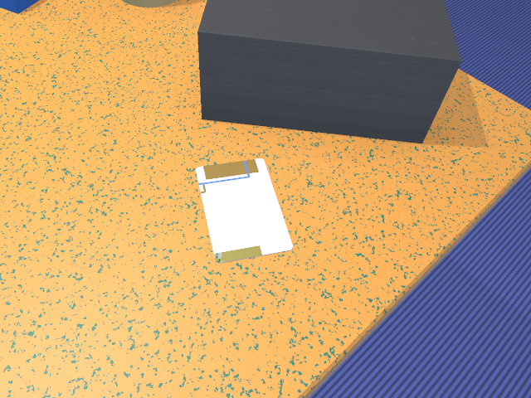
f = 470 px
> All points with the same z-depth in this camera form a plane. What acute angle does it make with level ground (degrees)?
38
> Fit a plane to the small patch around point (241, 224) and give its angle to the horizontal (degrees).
0
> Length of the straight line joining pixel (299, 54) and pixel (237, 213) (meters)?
0.122
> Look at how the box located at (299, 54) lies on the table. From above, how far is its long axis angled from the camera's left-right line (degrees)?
5
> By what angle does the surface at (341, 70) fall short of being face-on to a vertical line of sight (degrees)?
90
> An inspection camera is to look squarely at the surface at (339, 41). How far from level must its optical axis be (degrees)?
89
